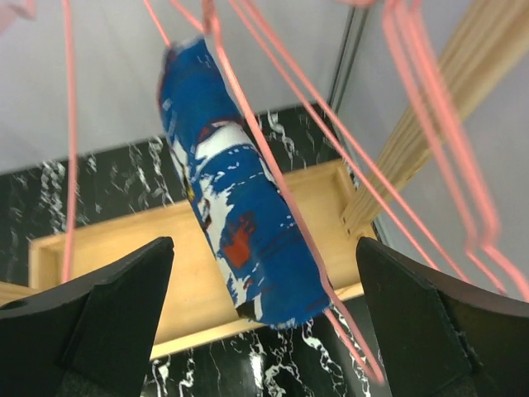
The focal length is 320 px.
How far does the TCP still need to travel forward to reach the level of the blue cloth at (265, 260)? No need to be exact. Approximately 4 centimetres.
